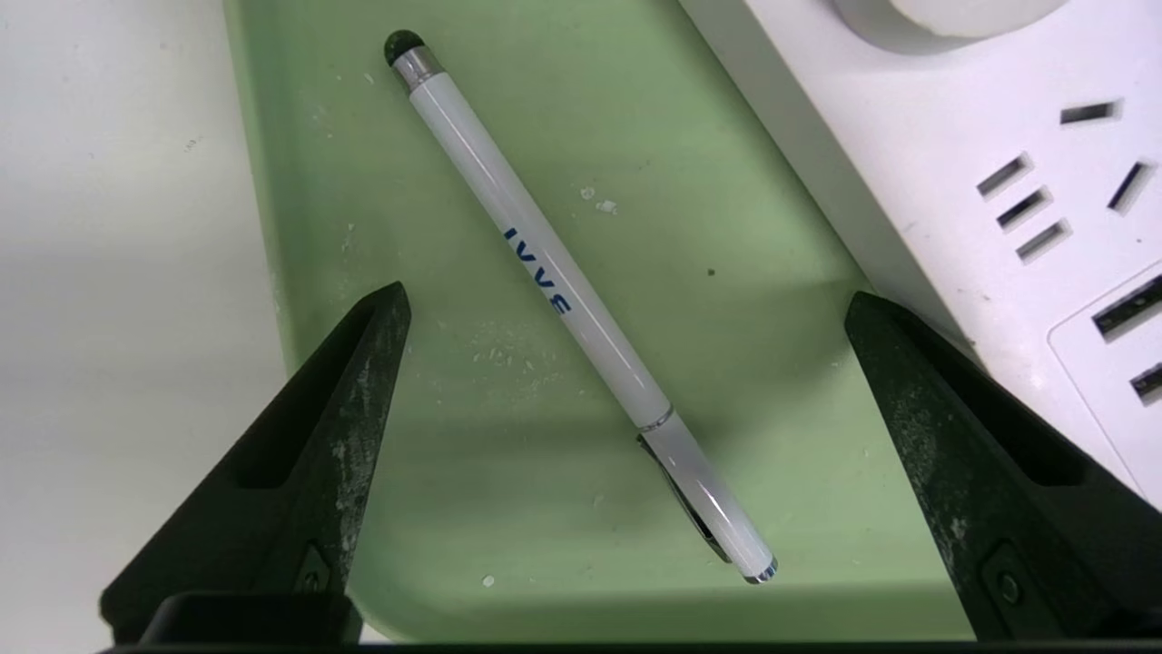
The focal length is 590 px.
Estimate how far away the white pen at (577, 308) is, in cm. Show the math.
True size: about 14.0 cm
Opposite edges: (391, 34), (763, 581)
Size in the image = sqrt((763 - 391)^2 + (581 - 34)^2) = 662 px
Distance from the camera = focal length * true size / size in the image = 590 * 14.0 / 662 = 12.5 cm
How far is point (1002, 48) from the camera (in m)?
0.083
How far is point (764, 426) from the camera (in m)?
0.133
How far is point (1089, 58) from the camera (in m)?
0.083
